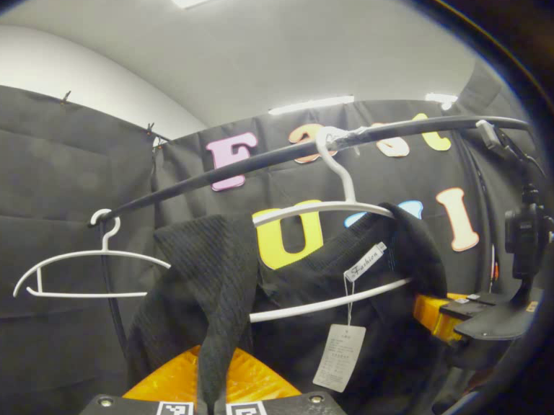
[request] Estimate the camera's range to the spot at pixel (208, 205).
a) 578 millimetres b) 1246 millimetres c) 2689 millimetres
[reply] b) 1246 millimetres
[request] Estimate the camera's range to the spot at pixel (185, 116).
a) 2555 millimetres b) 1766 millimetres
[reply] a) 2555 millimetres
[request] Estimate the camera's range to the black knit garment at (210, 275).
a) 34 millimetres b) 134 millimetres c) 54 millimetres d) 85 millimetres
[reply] b) 134 millimetres
